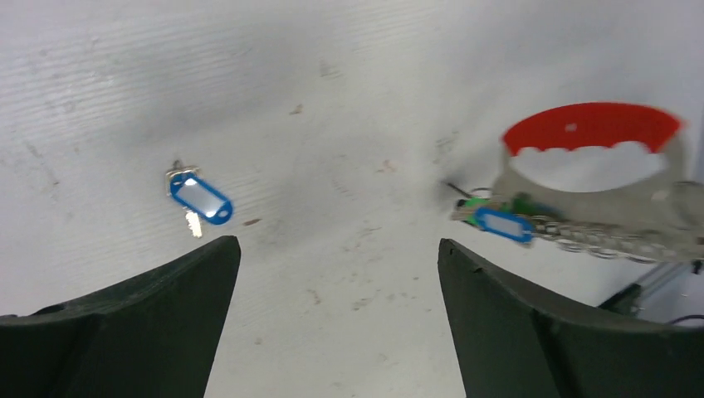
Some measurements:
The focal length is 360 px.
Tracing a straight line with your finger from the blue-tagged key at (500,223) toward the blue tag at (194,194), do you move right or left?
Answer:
left
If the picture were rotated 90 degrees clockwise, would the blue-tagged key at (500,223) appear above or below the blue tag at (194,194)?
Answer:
below
